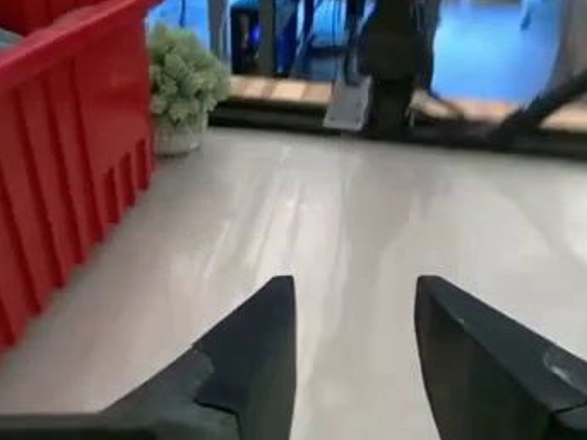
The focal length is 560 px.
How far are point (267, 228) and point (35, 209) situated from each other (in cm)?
23.8

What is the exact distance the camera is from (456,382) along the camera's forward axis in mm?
84

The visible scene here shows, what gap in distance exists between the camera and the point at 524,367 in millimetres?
68

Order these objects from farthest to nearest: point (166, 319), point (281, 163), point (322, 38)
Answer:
1. point (322, 38)
2. point (281, 163)
3. point (166, 319)

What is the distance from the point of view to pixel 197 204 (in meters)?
0.603

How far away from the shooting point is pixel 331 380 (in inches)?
16.46

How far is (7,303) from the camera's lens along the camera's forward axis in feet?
1.280

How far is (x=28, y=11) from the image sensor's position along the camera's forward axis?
0.539 m

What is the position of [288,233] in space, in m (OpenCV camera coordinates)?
(-0.005, 0.014, 0.570)

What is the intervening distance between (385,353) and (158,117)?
0.341m

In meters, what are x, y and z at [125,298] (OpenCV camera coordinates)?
(-0.143, 0.067, 0.477)

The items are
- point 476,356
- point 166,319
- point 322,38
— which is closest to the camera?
point 476,356

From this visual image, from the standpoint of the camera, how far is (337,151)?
2.361ft

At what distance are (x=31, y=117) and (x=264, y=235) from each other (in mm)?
257

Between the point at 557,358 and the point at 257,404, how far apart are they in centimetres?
3.8

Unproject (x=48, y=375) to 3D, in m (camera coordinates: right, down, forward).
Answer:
(-0.177, 0.113, 0.405)

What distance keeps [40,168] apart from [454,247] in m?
0.385

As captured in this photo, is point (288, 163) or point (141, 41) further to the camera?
point (288, 163)

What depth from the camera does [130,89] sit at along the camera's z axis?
0.498m

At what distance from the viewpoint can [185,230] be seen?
1.851ft

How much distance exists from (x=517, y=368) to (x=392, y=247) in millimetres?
495

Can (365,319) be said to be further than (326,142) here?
No
